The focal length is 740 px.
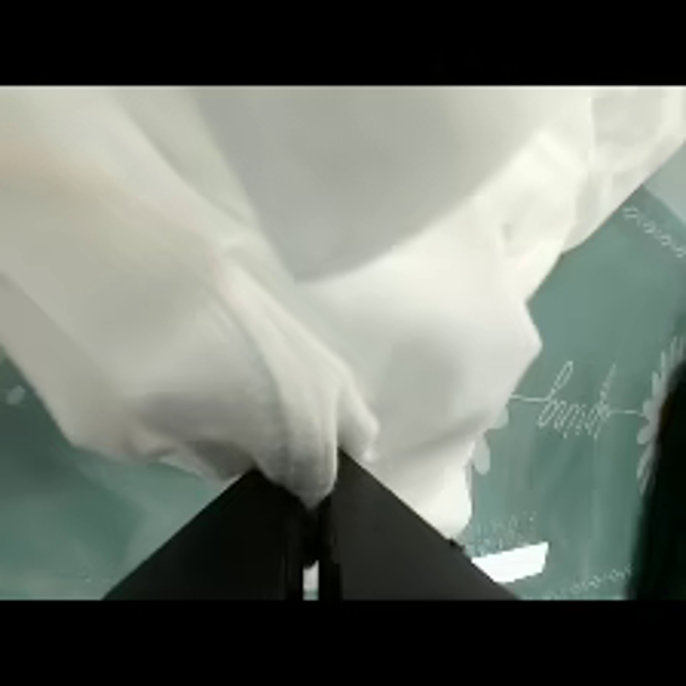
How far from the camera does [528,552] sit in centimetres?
37.4

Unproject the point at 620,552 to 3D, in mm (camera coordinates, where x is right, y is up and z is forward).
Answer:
(192, -127, 471)

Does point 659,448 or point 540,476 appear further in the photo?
point 659,448

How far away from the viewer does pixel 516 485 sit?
0.353m

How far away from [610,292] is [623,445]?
0.343ft

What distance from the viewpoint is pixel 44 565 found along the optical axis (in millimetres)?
173

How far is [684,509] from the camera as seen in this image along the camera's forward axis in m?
0.511

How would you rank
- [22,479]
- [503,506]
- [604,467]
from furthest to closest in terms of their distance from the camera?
[604,467]
[503,506]
[22,479]

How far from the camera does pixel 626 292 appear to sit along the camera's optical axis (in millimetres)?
415

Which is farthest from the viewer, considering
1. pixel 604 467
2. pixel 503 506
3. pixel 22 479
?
pixel 604 467

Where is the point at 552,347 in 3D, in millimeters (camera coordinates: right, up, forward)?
(113, 4, 358)

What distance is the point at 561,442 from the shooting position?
0.383 m

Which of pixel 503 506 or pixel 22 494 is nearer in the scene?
pixel 22 494

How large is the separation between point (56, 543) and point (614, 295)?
32.8 cm

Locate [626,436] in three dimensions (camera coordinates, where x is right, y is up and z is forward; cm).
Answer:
(18.7, -5.0, 44.9)

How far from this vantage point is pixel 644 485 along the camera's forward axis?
1.598 ft

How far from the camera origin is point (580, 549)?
423 mm

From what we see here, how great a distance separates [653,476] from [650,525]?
0.119 ft

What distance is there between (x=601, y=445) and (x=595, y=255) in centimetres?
11.5

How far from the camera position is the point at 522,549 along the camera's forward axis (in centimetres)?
36.8

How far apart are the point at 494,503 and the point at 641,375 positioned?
0.564 feet

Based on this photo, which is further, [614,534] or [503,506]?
[614,534]

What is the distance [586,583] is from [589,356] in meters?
0.142
